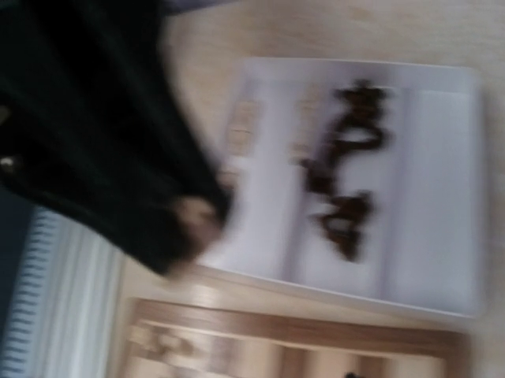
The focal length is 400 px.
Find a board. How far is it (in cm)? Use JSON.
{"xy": [176, 340], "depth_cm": 32.6}
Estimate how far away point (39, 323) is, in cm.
39.6
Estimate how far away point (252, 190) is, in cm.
41.5
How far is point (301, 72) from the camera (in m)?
0.474
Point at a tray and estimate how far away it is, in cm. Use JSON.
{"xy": [421, 263], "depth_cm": 33.0}
